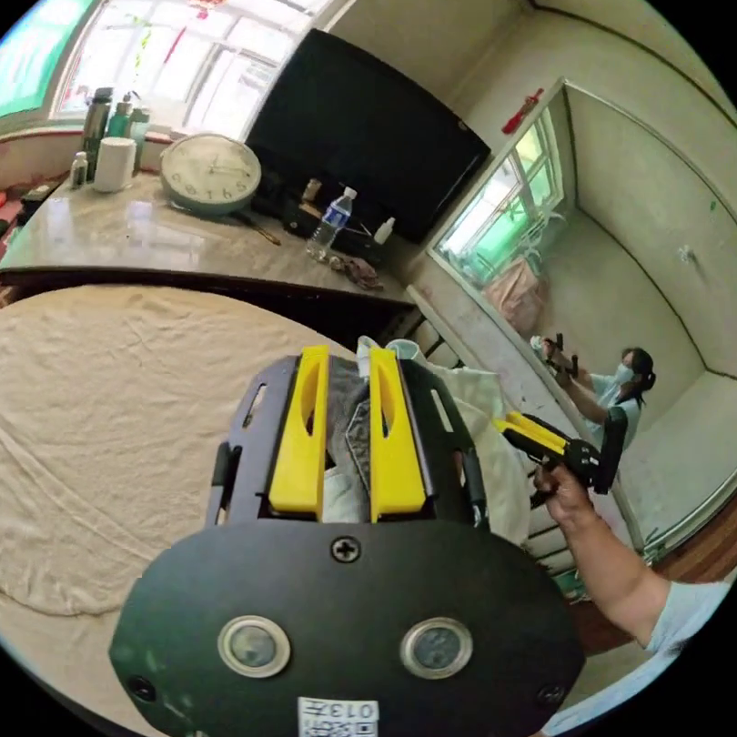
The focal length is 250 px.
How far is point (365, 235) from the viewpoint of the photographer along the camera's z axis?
91.3 cm

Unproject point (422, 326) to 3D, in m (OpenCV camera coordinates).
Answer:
(0.246, -0.190, 1.134)

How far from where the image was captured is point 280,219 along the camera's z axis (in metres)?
0.819

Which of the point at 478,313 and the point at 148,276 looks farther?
the point at 478,313

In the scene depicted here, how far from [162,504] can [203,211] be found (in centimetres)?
73.3

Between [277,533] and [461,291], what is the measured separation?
3.581 feet

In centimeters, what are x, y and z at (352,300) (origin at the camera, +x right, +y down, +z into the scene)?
(-4.9, -21.1, 77.5)

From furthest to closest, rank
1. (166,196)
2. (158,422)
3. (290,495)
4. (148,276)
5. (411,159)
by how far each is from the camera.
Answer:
(411,159), (166,196), (148,276), (158,422), (290,495)

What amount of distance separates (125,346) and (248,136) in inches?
34.23

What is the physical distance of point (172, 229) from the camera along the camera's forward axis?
0.441 m

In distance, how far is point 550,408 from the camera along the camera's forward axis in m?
0.771

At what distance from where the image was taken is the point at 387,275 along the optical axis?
1.101 meters

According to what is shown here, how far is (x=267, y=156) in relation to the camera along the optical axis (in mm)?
683

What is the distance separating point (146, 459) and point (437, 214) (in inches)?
48.70

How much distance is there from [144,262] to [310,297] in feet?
1.355

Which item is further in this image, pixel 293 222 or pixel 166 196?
pixel 293 222

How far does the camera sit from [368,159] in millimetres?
762

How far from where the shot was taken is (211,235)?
51.6 centimetres

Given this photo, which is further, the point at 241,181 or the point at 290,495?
the point at 241,181

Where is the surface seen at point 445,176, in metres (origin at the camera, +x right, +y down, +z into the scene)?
(0.333, -0.781, 0.849)

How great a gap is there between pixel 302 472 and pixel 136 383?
13.42 inches

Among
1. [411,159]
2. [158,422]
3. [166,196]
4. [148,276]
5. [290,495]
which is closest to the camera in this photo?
[290,495]

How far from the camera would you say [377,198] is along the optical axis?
2.930 feet
